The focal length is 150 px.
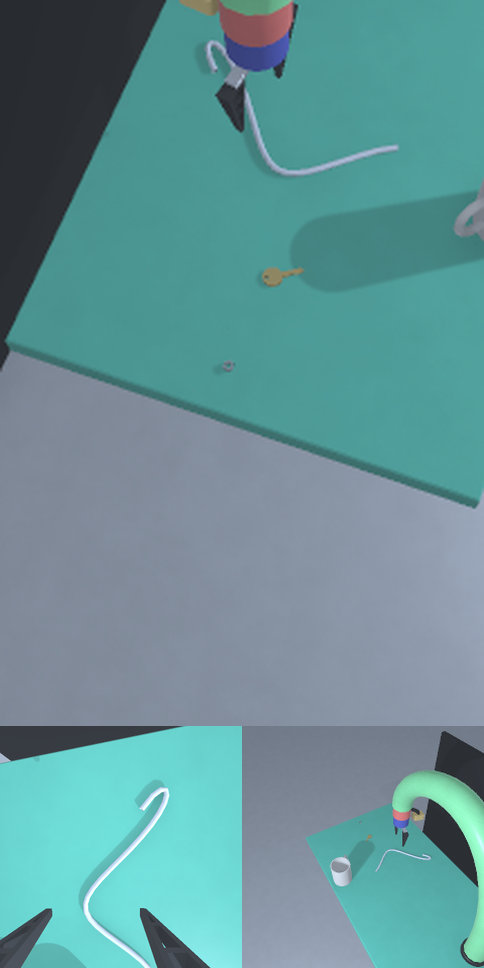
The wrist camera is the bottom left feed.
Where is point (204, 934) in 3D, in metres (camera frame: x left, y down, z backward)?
(-0.116, 0.124, -0.217)

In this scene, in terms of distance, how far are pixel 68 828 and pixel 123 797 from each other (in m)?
0.080

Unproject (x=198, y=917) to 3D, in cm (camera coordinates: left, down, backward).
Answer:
(-10.7, 9.7, -21.3)

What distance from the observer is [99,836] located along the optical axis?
18.7 centimetres

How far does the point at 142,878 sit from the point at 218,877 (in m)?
0.104

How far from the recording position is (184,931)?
213 millimetres

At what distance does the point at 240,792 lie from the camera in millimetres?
201

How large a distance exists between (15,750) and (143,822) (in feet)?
2.131

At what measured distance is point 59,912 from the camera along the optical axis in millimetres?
192

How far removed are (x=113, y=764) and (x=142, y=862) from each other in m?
0.128

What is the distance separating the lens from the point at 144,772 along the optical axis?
0.607 feet

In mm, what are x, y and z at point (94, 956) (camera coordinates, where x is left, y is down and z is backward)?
(37, 154, -204)

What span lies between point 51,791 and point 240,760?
9.38 inches

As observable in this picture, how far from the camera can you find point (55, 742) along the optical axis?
1.782ft

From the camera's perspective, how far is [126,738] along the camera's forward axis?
179 millimetres

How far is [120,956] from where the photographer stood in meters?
0.208

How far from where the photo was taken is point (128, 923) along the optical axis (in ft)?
0.668
